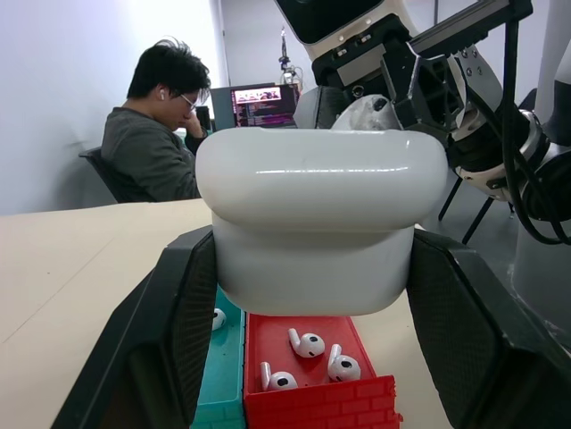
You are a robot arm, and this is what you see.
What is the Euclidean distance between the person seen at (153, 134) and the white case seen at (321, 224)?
97.4 cm.
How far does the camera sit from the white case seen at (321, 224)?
7.9 cm.
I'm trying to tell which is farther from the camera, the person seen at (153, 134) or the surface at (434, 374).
The person seen at (153, 134).
